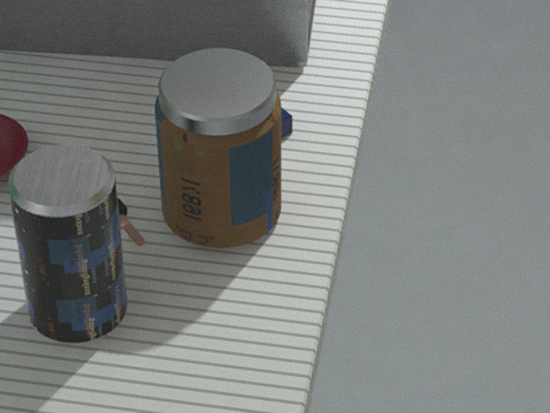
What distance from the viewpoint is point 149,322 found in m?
1.042

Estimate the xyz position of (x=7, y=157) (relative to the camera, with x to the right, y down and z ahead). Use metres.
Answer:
(-0.198, -0.036, 1.157)

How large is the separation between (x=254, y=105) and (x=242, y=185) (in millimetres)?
59

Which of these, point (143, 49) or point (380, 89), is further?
point (380, 89)

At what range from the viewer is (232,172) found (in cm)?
103.9

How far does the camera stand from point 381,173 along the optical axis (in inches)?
88.87

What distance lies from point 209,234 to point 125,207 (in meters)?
0.076

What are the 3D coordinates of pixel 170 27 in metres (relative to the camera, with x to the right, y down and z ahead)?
(-0.081, -0.138, 1.216)

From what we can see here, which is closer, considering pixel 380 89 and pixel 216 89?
pixel 216 89

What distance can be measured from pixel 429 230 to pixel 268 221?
1.103 meters

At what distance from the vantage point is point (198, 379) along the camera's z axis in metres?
1.005

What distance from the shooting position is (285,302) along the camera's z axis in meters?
1.054

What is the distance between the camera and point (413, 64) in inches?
96.26

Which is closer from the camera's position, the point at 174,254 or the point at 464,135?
the point at 174,254

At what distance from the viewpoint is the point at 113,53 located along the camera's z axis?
1249mm

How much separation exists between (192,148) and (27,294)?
0.142 m

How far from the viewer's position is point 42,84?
122.8 centimetres
